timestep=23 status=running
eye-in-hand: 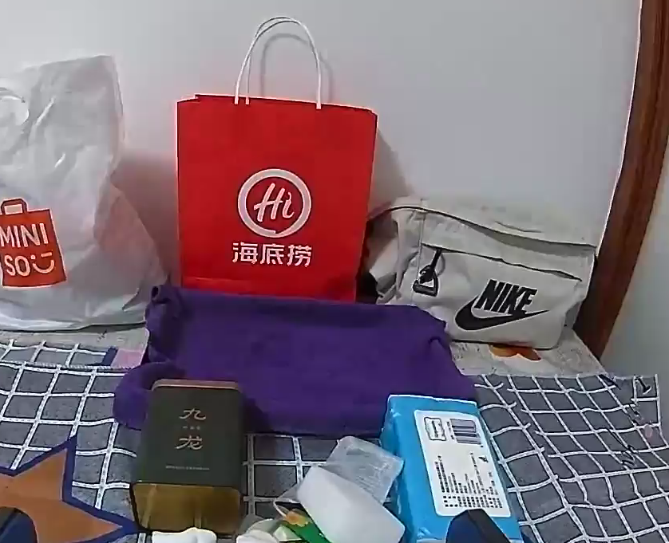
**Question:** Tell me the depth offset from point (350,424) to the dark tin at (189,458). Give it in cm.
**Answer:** -12 centimeters

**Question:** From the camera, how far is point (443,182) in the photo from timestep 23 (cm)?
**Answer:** 73 centimeters

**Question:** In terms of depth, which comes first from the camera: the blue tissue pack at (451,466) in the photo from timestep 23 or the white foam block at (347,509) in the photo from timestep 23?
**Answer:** the white foam block

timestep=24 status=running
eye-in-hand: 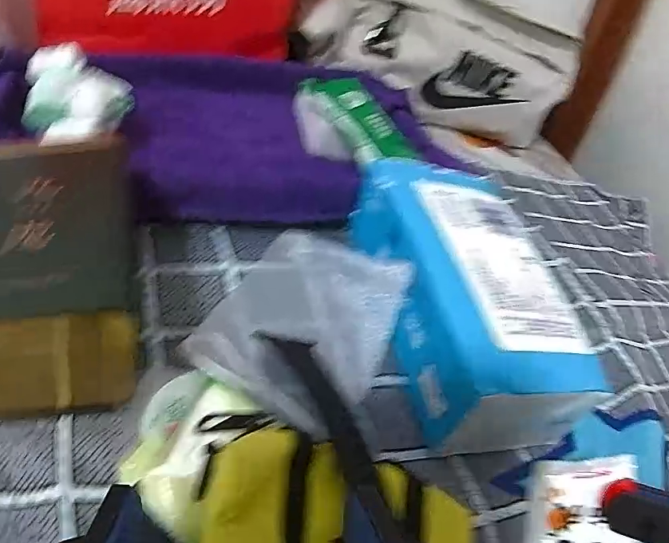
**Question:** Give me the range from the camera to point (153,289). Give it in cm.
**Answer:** 23 centimeters

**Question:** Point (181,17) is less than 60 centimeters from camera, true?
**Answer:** yep

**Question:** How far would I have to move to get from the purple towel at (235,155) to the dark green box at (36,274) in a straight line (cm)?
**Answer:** 22 centimeters

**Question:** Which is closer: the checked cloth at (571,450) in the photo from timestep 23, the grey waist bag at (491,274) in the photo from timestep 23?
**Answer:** the checked cloth

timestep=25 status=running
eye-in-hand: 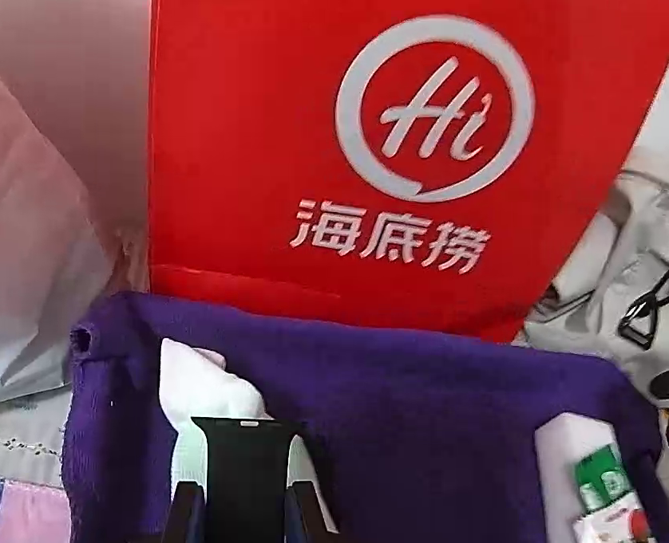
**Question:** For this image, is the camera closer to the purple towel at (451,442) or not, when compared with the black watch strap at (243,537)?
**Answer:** nope

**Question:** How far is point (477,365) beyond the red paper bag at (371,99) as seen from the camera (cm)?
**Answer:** 9 centimeters

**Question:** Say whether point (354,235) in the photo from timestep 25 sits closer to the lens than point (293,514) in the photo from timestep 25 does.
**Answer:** nope

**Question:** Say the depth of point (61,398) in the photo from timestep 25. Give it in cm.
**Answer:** 21 centimeters

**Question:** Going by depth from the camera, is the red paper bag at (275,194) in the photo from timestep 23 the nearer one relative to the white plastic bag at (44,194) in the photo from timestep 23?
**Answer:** nope

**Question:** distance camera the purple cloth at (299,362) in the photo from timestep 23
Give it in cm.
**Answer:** 55 centimeters

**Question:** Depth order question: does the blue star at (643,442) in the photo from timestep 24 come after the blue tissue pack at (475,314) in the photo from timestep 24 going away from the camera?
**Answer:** yep

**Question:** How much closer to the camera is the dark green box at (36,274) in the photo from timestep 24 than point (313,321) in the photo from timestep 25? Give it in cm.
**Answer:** 11 centimeters

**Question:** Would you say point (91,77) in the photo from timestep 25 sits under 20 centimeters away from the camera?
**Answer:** nope

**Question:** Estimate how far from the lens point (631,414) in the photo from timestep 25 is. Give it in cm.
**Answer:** 28 centimeters

